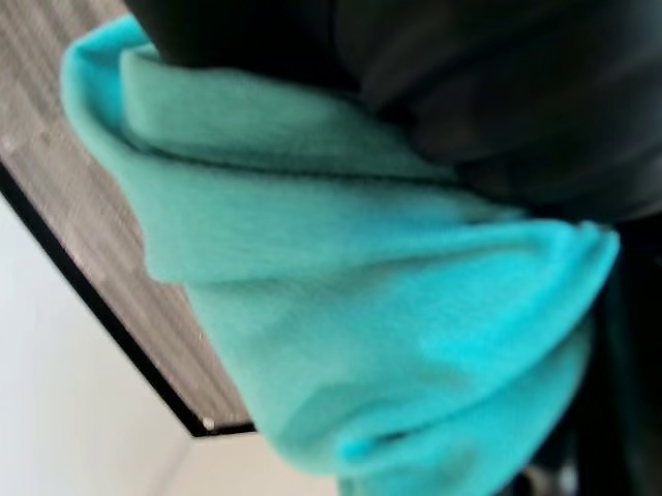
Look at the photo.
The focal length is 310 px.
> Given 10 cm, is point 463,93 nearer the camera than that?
yes
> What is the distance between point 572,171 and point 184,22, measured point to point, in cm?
Just about 8.0 cm.
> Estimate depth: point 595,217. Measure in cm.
About 7.1 cm.
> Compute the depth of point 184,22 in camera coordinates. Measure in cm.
The depth is 6.0 cm.
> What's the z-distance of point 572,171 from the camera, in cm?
Its depth is about 6.1 cm.
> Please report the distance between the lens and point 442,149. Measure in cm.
Roughly 6.6 cm from the viewpoint.
